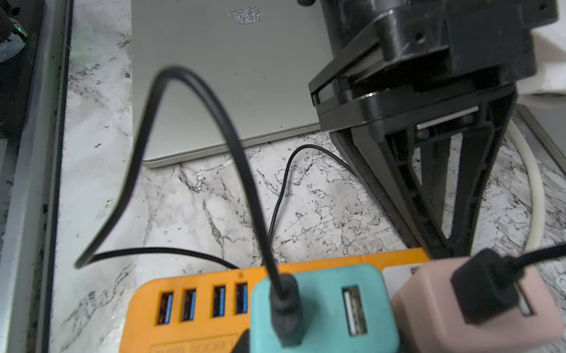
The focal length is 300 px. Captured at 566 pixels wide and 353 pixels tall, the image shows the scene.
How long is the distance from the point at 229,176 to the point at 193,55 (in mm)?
127

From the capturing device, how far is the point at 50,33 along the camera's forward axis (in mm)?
317

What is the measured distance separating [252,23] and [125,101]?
0.142 m

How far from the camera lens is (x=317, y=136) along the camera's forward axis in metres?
0.230

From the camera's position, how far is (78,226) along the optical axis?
195mm

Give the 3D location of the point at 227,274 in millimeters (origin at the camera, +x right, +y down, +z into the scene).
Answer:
(-22, 39, 130)

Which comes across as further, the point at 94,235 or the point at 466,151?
the point at 94,235

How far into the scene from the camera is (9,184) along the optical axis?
21.9 centimetres

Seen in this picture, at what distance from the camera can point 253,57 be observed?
0.278 meters

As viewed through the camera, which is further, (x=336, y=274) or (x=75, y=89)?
(x=75, y=89)

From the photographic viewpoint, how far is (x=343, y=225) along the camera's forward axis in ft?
0.608

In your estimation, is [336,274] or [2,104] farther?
[2,104]

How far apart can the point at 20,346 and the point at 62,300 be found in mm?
23

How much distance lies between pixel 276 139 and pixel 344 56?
11.2cm

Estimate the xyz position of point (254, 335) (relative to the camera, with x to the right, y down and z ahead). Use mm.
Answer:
(-7, 38, 78)

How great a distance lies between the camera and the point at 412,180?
121 millimetres

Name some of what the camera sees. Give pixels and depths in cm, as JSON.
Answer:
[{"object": "orange power strip", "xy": [166, 338], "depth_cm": 12.0}, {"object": "pink charger", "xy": [476, 344], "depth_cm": 7.6}, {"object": "teal charger", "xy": [323, 327], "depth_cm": 7.7}]

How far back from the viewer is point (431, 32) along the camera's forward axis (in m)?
0.083
